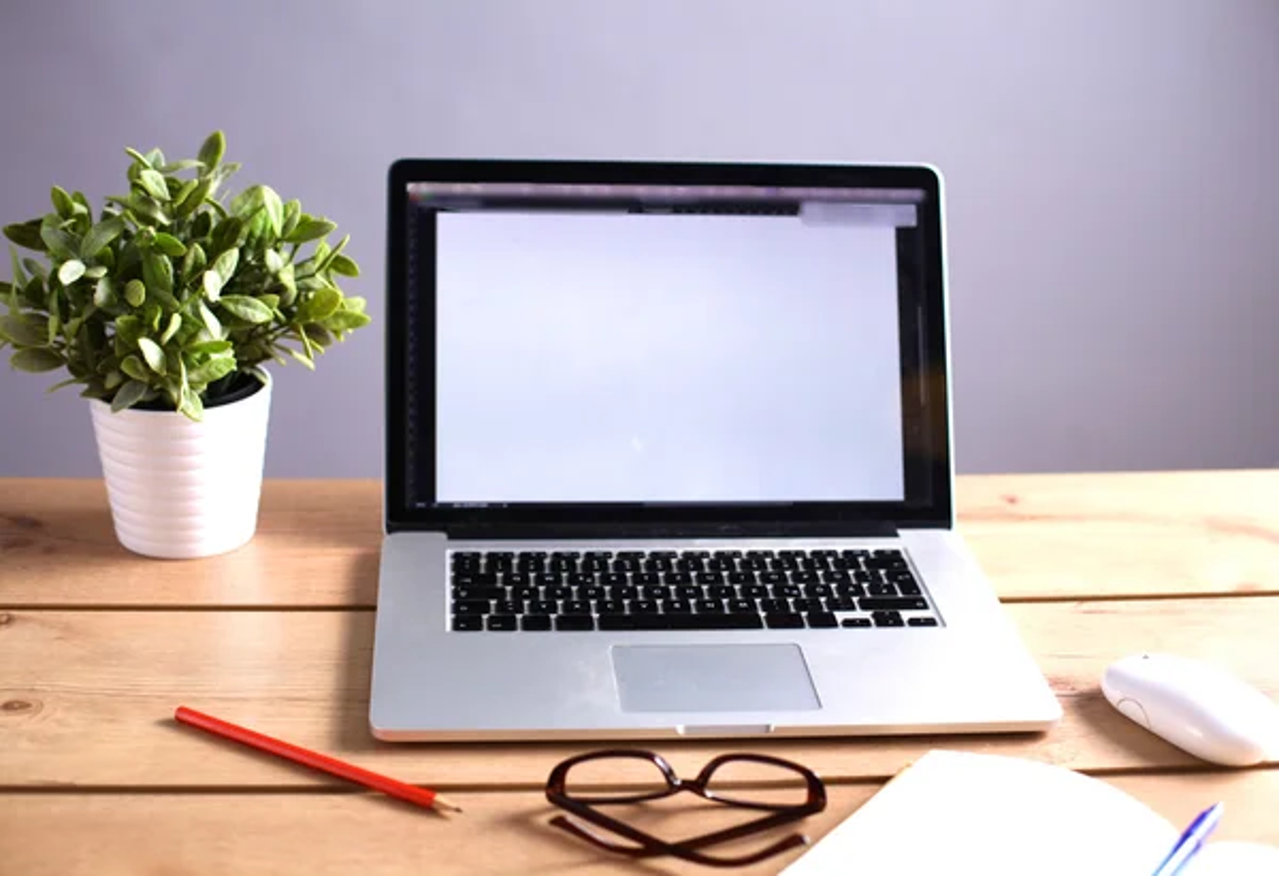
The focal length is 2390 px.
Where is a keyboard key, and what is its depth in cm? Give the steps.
Pixel: (678, 621)
Opposite edges: (600, 621), (759, 621)
Size in pixels = 759 − 600 = 159 px
True size ≈ 9.1 cm
Distance from the camera = focal length × true size ÷ size in pixels = 2390 × 9.1 ÷ 159 = 136.8 cm
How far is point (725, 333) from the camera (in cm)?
148.0
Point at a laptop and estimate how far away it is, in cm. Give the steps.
Pixel: (676, 461)
Opposite edges: (389, 244), (1041, 730)
Size in pixels = √((1041 − 389)² + (730 − 244)²) = 813 px
True size ≈ 49.8 cm
Distance from the camera = focal length × true size ÷ size in pixels = 2390 × 49.8 ÷ 813 = 146.4 cm
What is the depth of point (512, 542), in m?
1.44
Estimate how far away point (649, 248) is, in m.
1.48
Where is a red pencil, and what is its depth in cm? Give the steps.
Pixel: (314, 759)
Opposite edges: (173, 712), (461, 810)
Size in pixels = √((461 − 173)² + (810 − 712)²) = 304 px
True size ≈ 15.5 cm
Distance from the camera = focal length × true size ÷ size in pixels = 2390 × 15.5 ÷ 304 = 121.9 cm
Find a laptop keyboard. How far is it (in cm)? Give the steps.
Pixel: (685, 589)
Opposite edges: (450, 593), (919, 589)
Size in pixels = √((919 − 450)² + (593 − 589)²) = 469 px
True size ≈ 27.3 cm
Distance from the camera = focal length × true size ÷ size in pixels = 2390 × 27.3 ÷ 469 = 139.1 cm
